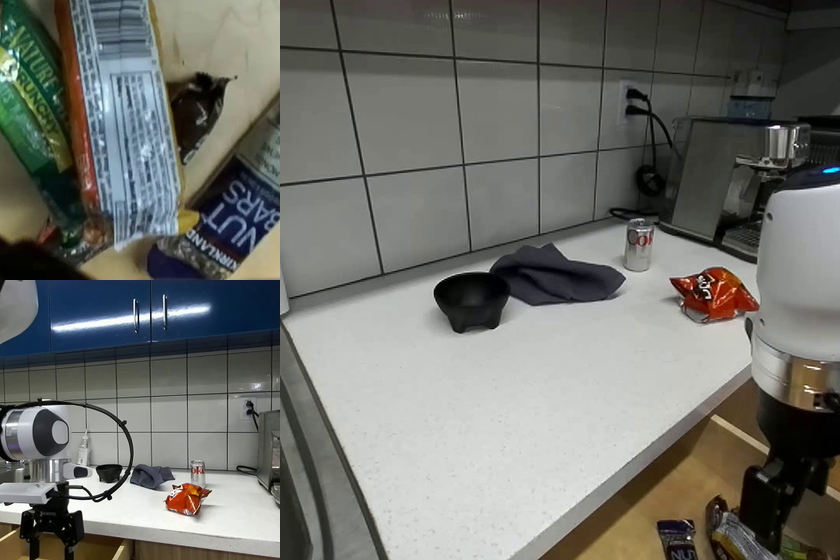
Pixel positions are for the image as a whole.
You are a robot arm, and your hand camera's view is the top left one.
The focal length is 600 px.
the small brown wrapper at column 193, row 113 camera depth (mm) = 281
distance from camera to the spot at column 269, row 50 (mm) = 298
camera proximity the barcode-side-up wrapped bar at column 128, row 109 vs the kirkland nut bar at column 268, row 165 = barcode-side-up wrapped bar
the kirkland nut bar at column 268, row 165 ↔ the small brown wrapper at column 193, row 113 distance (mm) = 45
